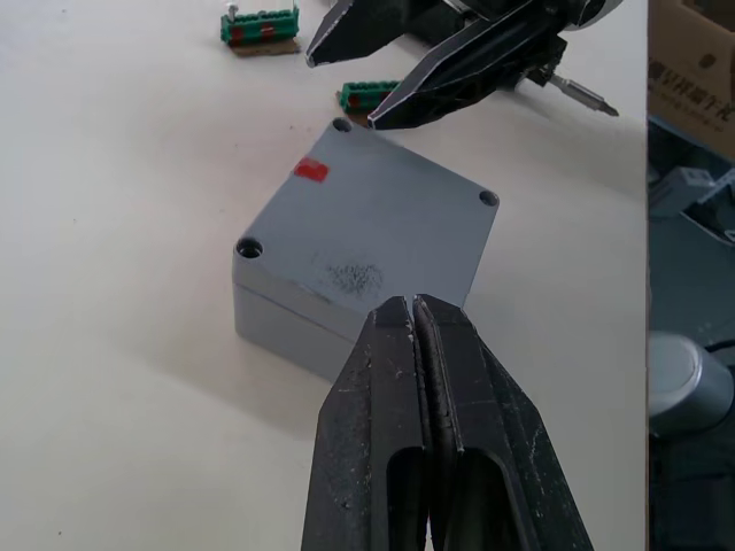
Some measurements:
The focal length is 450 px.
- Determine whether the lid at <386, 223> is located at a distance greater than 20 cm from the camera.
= no
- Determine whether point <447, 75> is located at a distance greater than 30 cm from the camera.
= no
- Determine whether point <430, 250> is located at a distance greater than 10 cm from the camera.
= yes
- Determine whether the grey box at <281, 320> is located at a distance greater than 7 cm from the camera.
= yes
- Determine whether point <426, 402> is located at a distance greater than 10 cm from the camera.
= no
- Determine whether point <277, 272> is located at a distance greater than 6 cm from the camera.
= yes
